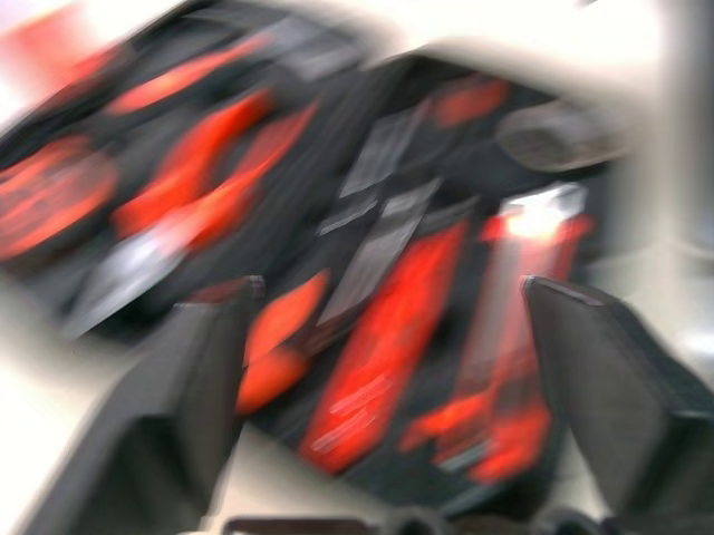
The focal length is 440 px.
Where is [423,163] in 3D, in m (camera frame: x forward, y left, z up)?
(0.217, -0.033, 0.053)

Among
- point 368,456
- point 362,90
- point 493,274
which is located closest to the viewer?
point 368,456

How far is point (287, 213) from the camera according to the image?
0.626 feet

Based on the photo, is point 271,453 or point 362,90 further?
point 362,90

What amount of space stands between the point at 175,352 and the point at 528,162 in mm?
203

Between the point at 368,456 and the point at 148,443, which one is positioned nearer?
the point at 148,443

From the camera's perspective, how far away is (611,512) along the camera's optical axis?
0.069 metres

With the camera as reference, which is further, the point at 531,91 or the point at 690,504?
the point at 531,91

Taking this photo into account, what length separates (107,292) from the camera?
171 mm

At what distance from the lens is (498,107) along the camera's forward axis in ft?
0.781

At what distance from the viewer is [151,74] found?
244 mm

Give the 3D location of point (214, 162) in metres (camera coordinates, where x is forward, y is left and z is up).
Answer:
(0.211, 0.069, 0.052)

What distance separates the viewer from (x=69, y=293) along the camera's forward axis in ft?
0.563

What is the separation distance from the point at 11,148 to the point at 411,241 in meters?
0.195

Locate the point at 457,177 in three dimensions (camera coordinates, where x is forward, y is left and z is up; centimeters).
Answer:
(21.6, -5.0, 4.5)

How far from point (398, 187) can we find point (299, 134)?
5.9cm

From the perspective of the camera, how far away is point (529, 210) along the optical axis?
20.7cm

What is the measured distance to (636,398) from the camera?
0.209ft

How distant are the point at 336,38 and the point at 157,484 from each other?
269mm

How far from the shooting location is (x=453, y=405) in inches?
6.33

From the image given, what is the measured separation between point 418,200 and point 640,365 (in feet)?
0.489

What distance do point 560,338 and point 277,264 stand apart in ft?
0.401

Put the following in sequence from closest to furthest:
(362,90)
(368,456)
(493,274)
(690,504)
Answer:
(690,504)
(368,456)
(493,274)
(362,90)
